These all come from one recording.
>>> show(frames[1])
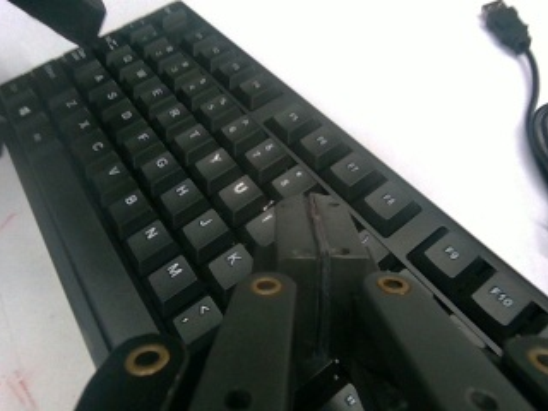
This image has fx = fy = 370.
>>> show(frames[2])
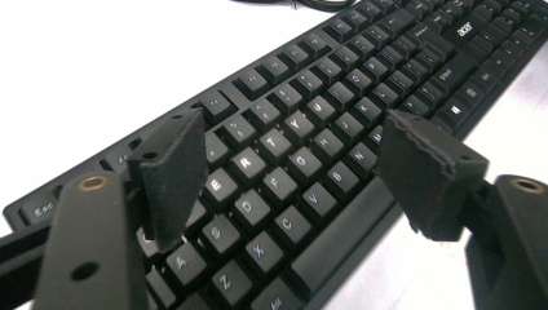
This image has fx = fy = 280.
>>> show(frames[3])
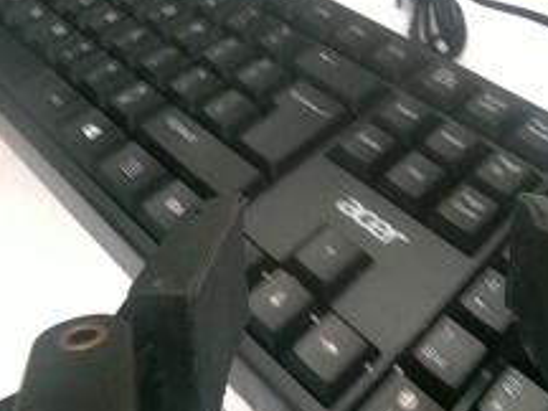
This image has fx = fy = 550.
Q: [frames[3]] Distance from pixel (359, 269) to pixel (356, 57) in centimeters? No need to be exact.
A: The distance is about 9 centimetres.
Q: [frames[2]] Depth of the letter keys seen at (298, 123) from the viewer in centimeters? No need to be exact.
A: I'd estimate 16 centimetres.
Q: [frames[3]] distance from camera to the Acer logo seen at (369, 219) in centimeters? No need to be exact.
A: Depth: 16 centimetres.
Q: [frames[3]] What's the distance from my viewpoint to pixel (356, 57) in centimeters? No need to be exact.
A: It's 20 centimetres away.
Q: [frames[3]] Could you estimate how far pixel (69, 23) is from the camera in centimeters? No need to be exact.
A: I'd estimate 24 centimetres.
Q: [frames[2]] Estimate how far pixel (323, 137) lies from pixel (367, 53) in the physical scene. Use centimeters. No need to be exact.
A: Straight line: 8 centimetres.
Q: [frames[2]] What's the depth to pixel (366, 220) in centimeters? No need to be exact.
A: Approximately 14 centimetres.
